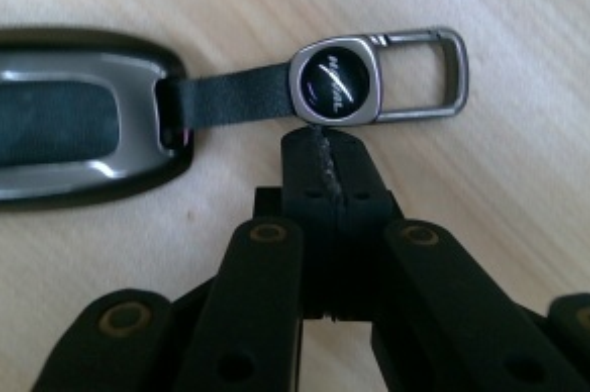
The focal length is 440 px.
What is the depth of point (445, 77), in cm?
10.9
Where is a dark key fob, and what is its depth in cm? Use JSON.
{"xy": [11, 114], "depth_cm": 9.4}
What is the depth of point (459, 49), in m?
0.105
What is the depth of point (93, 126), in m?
0.094
